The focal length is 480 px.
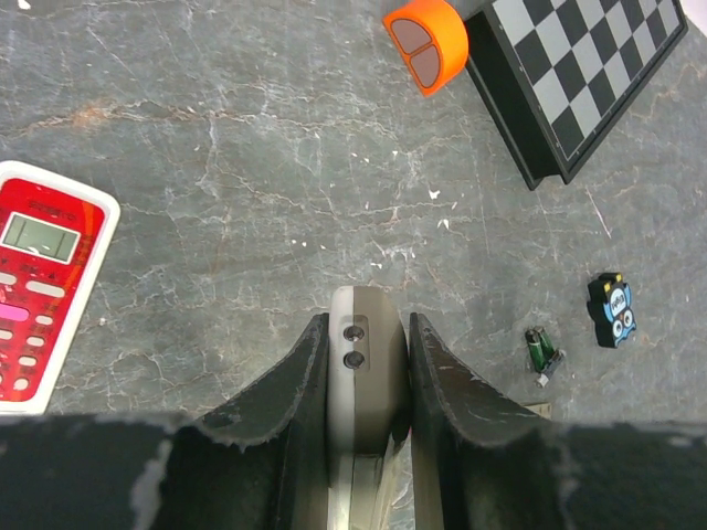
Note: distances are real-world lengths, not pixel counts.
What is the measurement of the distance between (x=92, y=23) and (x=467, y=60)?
0.878 feet

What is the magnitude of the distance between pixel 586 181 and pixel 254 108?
351mm

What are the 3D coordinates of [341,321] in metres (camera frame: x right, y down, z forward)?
(-0.003, 0.015, 0.125)

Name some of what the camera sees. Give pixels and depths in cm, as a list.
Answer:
- red-and-white remote (8,292): 21.6 cm
- grey remote control (367,358): 11.8 cm

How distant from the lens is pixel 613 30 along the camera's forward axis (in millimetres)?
441

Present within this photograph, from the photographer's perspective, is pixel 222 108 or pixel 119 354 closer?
pixel 119 354

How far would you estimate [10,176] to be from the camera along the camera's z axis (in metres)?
0.22

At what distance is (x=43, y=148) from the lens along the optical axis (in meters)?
0.24

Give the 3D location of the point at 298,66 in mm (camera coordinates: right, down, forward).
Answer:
(-35, -128, 310)

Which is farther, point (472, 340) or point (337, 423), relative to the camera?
point (472, 340)

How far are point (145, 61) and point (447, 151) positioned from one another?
0.22 metres

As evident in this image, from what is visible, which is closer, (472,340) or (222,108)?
(222,108)

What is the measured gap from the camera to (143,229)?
0.854 feet

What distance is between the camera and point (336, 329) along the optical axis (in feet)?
0.41

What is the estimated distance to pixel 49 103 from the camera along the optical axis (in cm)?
23.9

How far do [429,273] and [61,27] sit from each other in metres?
0.27

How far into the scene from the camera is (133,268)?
0.26m

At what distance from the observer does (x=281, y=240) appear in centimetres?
30.2
